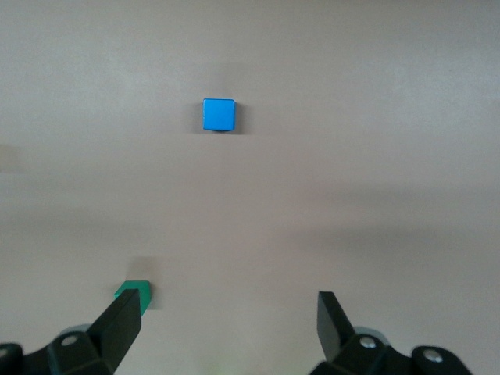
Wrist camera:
Operator: From this photo, how wide is the blue block at column 219, row 111, in centimetres? A rough figure will do.
Robot: 5
Operator: camera to the green cube at column 146, row 301 distance pls
(in centimetres) A rough figure will do.
Robot: 59
Operator: How far off is the green cube at column 146, row 301 from the blue block at column 219, row 111, in centimetres? A rough figure will do.
Robot: 40
Operator: Guess how far the blue block at column 219, row 111 is from the lens. (in centimetres) A rough figure will do.
Robot: 48
